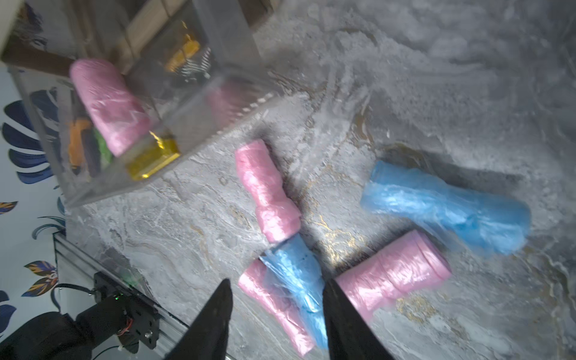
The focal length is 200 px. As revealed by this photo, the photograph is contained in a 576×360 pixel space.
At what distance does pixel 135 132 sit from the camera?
168mm

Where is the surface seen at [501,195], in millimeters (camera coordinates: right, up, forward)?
(176, -14, 159)

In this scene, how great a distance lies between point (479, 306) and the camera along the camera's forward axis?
17.2 centimetres

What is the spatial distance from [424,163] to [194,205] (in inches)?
11.29

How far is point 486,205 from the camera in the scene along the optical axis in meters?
0.14

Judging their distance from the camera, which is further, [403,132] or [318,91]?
[318,91]

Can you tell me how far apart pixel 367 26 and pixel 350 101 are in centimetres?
6.2

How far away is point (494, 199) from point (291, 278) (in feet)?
0.56

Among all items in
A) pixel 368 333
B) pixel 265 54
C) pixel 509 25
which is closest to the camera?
pixel 368 333

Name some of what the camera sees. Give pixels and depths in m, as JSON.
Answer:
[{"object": "blue roll", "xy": [293, 271], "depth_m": 0.202}]

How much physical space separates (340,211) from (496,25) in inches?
7.12

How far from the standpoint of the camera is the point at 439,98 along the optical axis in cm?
16.8

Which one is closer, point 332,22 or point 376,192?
point 376,192

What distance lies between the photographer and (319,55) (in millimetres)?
203

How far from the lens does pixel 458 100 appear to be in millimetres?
163

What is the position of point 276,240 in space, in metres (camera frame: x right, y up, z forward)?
(-0.003, -0.061, 0.208)

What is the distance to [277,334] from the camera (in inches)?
10.40

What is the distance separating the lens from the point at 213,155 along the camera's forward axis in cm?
27.4
